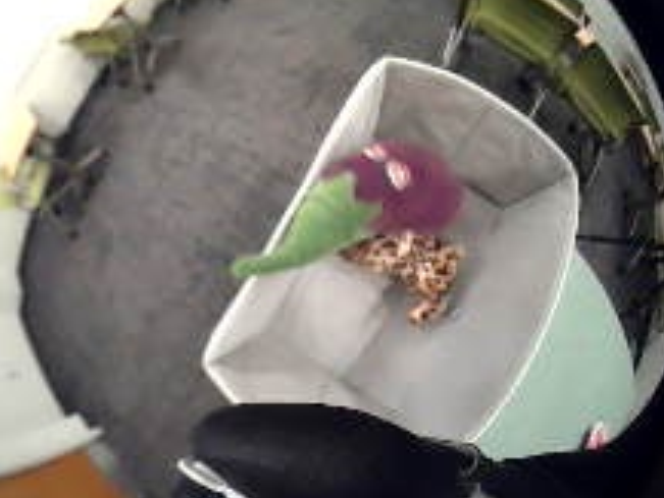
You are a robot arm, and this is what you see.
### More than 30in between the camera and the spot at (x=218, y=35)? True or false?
true

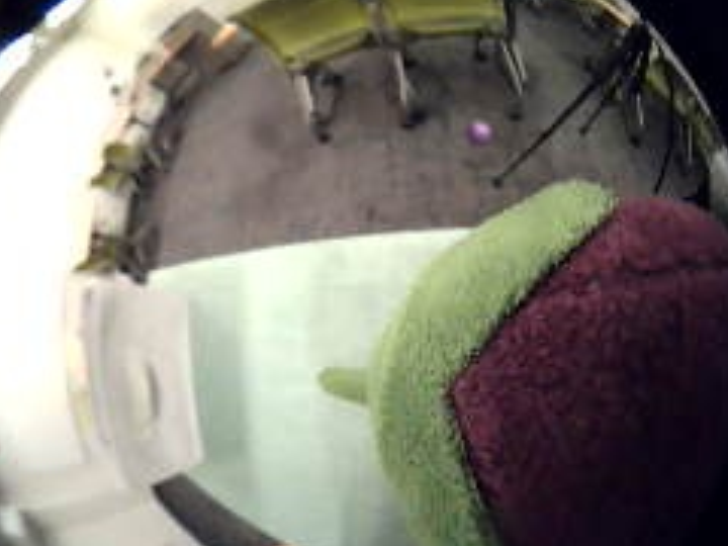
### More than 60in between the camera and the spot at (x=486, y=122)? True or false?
false

